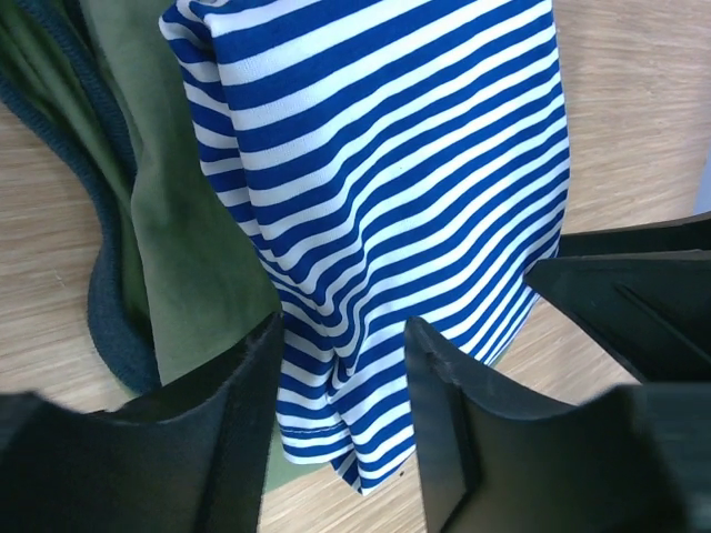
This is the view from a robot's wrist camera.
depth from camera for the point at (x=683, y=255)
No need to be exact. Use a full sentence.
Measured from the camera, the point at (x=683, y=255) is 0.17 m away.
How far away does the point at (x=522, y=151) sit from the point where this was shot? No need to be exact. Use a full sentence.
The camera sees the point at (x=522, y=151) at a depth of 0.18 m.
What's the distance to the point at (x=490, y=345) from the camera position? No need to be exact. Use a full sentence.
The distance from the camera to the point at (x=490, y=345) is 0.19 m.
